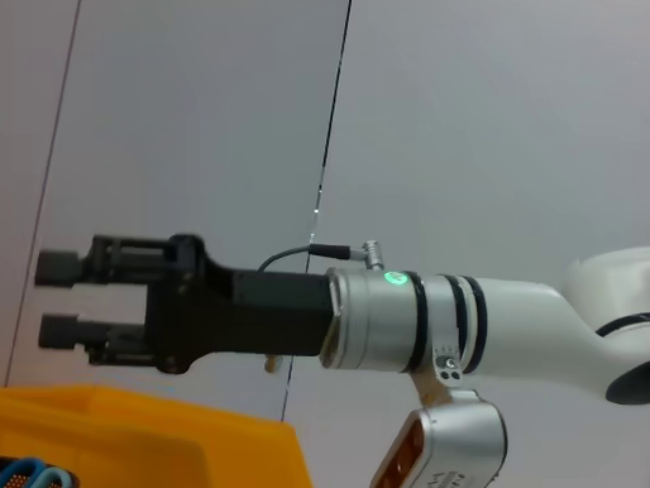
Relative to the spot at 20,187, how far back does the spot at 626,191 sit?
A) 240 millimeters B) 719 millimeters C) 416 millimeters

A)

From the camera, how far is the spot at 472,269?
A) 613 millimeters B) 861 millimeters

B)

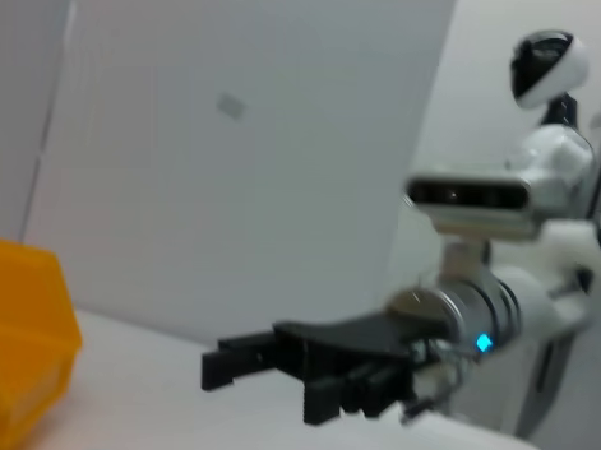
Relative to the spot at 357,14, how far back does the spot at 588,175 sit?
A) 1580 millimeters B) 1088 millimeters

B)

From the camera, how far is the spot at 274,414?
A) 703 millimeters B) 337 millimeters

A)

